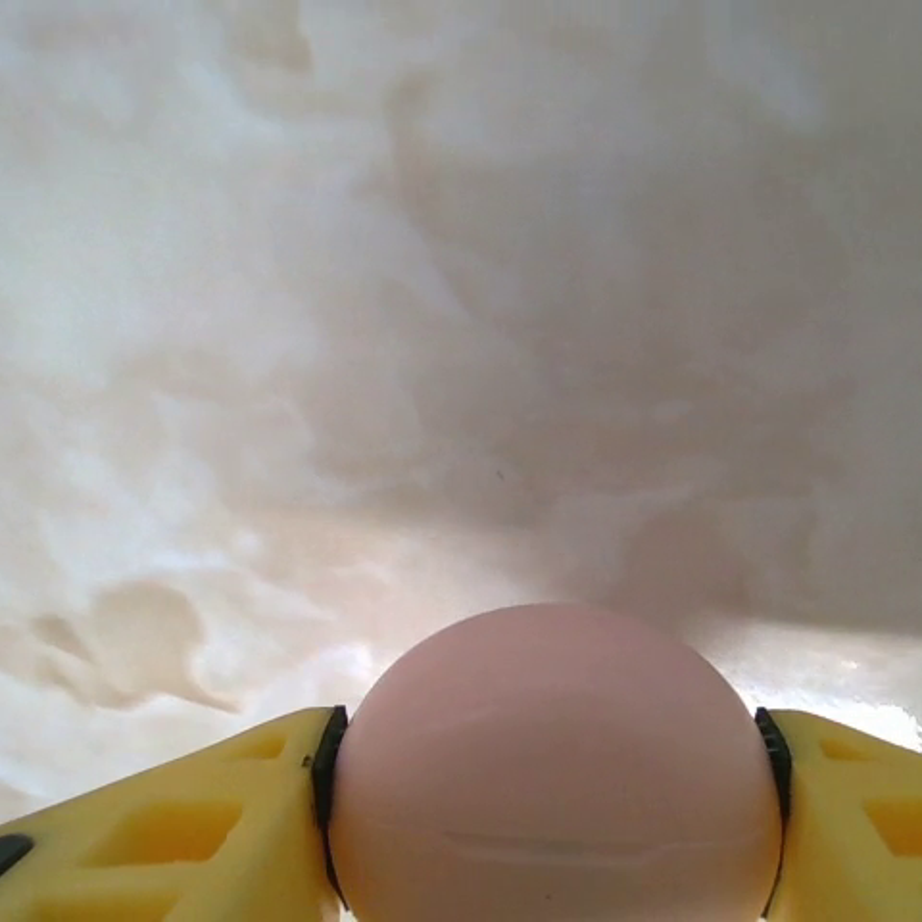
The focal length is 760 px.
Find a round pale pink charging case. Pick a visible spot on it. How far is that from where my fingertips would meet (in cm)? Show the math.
Where the fingertips would meet: at (554, 754), depth ≈ 9.3 cm
Round pale pink charging case: at (552, 763), depth ≈ 7.2 cm
Ahead = object depth - fingertip depth = 7.2 - 9.3 = -2.1 cm
Right of the fingertips ≈ 0.0 cm
Down from the fingertips ≈ -0.7 cm
Straight-line distance = sqrt(ahead^2 + right^2 + down^2) = sqrt((-2.1)^2 + 0.0^2 + (-0.7)^2) = 2.2 cm
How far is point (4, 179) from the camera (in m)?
0.12
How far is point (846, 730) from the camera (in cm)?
8.3
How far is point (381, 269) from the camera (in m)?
0.11
